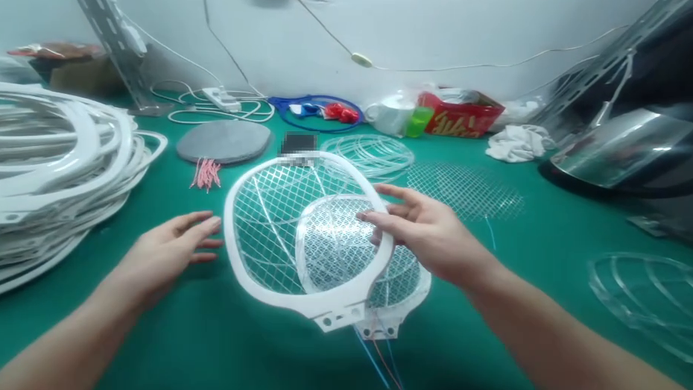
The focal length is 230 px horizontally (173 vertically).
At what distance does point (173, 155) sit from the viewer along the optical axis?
1.365 feet

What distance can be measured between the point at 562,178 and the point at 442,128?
317 mm

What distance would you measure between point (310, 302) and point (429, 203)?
0.156m

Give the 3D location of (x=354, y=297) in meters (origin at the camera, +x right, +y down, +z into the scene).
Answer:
(0.006, 0.113, 0.217)

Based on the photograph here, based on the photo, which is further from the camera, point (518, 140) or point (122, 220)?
point (518, 140)

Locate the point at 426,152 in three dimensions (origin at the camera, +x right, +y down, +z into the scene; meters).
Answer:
(0.192, -0.138, 0.570)

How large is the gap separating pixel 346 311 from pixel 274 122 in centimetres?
56.9

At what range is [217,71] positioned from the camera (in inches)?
23.91

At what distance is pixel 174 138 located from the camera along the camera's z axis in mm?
450

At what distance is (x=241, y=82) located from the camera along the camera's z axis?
0.632 m

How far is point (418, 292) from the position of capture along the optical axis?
0.316 m

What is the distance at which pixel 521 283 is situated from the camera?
7.64 inches

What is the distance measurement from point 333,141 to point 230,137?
23.0cm

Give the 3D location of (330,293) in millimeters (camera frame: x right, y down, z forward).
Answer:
(-15, 112, 222)

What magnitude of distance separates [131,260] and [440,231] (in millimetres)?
250

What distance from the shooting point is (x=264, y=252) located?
0.253m

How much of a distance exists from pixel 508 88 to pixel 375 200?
0.704 metres

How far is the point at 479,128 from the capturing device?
2.281 ft

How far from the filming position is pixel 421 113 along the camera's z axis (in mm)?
603
